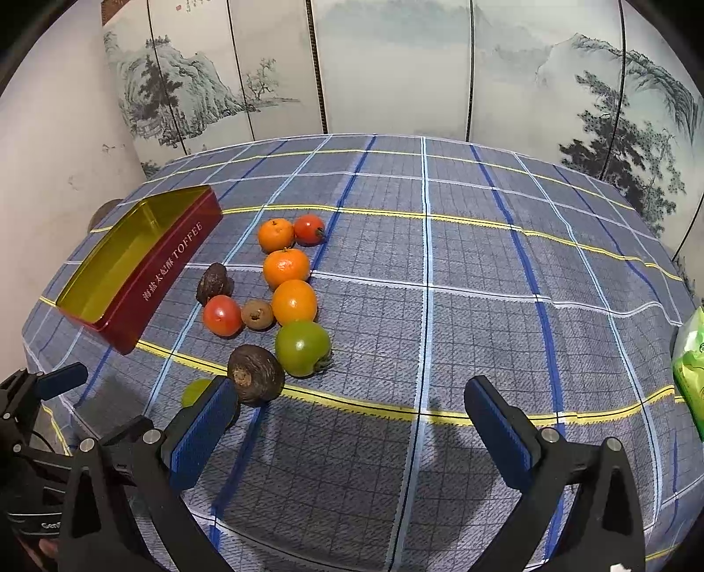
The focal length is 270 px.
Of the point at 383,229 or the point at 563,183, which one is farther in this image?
the point at 563,183

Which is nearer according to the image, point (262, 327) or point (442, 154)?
point (262, 327)

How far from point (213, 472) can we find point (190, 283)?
0.197 metres

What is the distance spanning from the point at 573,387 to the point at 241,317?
26.9cm

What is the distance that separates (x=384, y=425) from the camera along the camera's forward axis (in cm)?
15.6

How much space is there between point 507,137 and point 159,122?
1.741 meters

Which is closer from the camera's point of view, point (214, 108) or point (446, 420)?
point (446, 420)

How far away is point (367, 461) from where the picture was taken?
0.142 m

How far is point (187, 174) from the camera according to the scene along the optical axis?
513 millimetres

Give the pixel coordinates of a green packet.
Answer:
[691, 365]

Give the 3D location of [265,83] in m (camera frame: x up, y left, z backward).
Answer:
(0.883, 0.343, -0.810)

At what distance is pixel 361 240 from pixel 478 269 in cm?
12.0

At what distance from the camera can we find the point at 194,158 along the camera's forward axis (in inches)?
23.85

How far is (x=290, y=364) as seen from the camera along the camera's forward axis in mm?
165

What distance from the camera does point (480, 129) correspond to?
0.684 m

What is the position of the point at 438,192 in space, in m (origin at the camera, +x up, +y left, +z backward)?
(0.143, -0.119, -0.331)

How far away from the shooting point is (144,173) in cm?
134.8

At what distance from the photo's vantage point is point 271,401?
0.171 m
